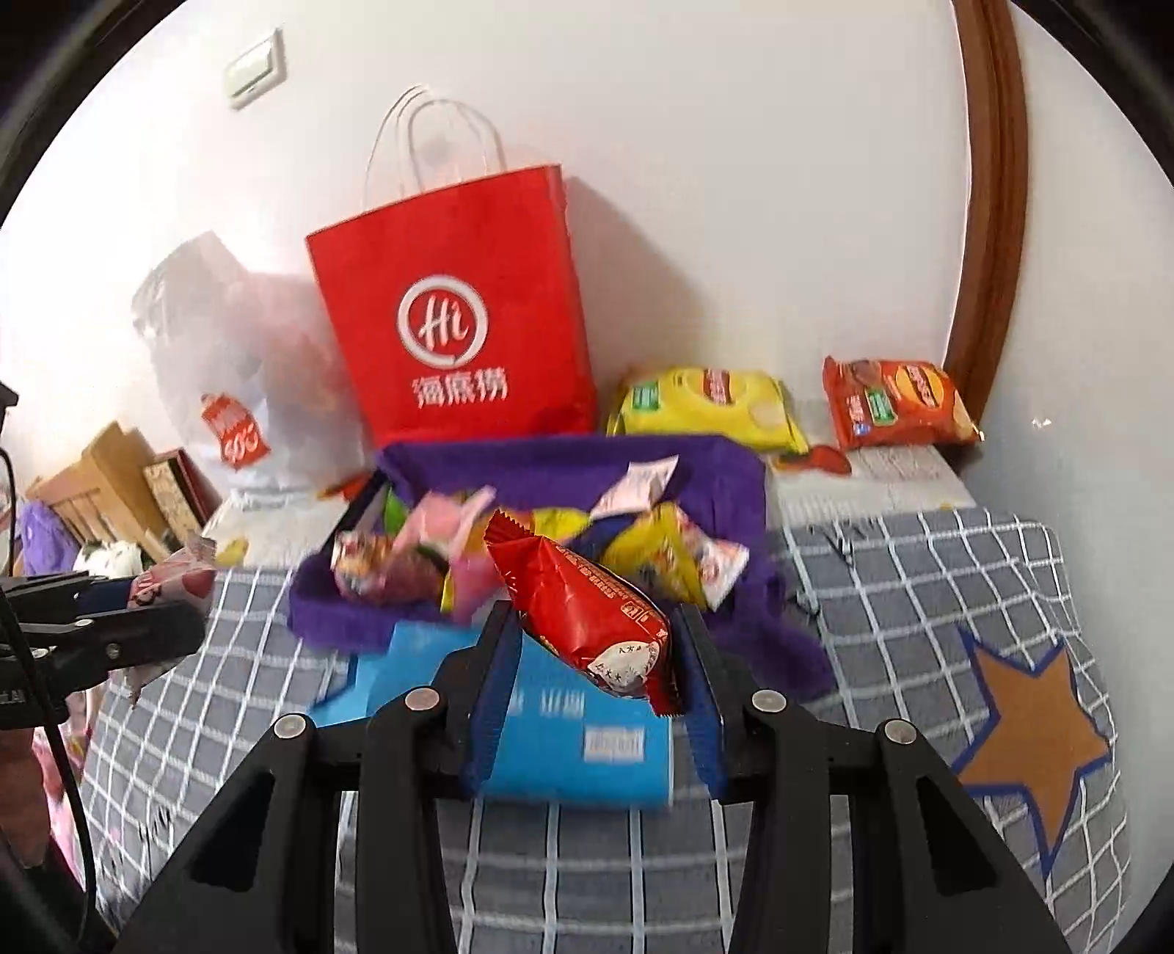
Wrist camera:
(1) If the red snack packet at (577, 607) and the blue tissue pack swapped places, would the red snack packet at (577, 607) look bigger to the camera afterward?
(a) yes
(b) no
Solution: (b) no
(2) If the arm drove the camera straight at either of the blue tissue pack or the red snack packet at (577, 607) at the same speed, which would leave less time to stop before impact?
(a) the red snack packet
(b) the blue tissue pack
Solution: (a) the red snack packet
